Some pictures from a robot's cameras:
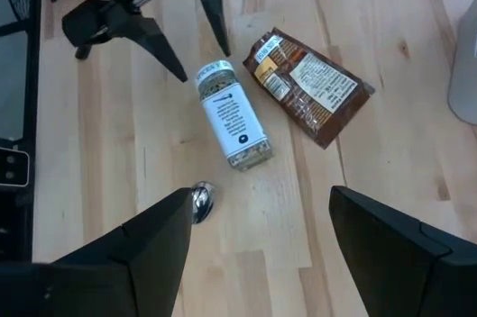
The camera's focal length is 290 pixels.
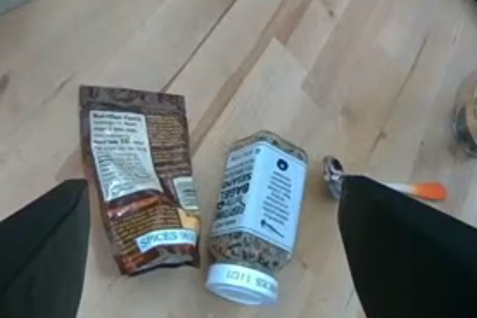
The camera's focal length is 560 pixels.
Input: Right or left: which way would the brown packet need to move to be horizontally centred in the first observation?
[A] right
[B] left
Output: B
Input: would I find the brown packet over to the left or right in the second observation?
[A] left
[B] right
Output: A
